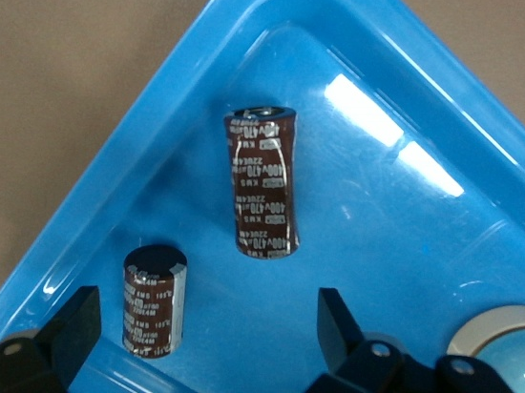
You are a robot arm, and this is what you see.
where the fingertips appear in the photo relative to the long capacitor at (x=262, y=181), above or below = Below.
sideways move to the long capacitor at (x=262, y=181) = Right by 2.3 centimeters.
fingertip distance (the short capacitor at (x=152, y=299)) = 2.6 centimeters.
